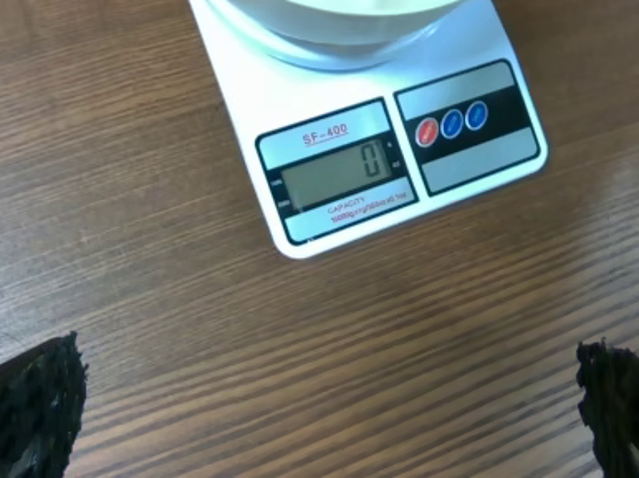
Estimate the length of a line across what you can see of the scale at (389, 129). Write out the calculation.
True size ≈ 14.9 cm
Opposite edges: (229, 109), (497, 16)
Size in pixels = √((497 - 229)² + (109 - 16)²) = 284 px
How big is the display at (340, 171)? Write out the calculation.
True size ≈ 5.0 cm
Opposite edges: (288, 192), (384, 154)
Size in pixels = √((384 - 288)² + (192 - 154)²) = 103 px
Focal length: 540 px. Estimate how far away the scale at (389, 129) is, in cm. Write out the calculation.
Distance from the camera = focal length × true size / size in pixels = 540 × 14.9 / 284 = 28.3 cm
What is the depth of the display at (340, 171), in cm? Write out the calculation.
Distance from the camera = focal length × true size / size in pixels = 540 × 5.0 / 103 = 26.2 cm
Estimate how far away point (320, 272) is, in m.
0.269
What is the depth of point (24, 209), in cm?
25.2
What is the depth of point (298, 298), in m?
0.265
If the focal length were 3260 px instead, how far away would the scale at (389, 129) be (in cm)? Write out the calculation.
Distance from the camera = focal length × true size / size in pixels = 3260 × 14.9 / 284 = 171.0 cm
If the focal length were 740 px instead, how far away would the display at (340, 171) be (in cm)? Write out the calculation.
Distance from the camera = focal length × true size / size in pixels = 740 × 5.0 / 103 = 35.9 cm
